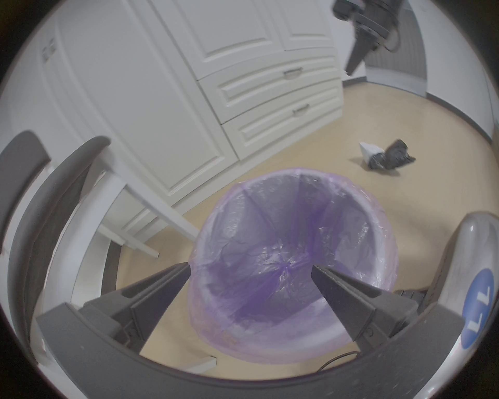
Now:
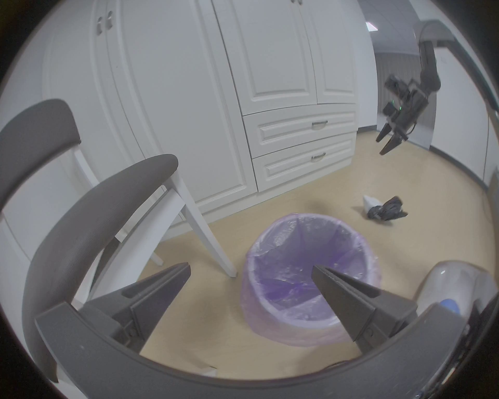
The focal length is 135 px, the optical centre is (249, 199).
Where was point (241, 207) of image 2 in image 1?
[226, 181]
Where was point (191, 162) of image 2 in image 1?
[157, 145]
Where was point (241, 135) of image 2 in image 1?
[202, 101]
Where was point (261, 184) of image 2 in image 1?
[240, 150]
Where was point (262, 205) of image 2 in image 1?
[248, 174]
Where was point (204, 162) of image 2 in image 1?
[169, 141]
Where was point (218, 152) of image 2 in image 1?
[181, 127]
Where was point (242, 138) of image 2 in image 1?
[204, 104]
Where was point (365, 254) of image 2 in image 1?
[365, 207]
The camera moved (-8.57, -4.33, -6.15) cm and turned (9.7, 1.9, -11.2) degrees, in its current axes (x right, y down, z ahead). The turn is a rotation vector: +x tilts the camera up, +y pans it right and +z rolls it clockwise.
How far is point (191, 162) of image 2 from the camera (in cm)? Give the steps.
Same point in image 1: (157, 145)
Lens distortion: too large to triangulate
Estimated depth ≈ 49.6 cm
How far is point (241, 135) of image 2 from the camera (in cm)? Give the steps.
Same point in image 1: (202, 101)
Lens distortion: too large to triangulate
Estimated depth ≈ 50.7 cm
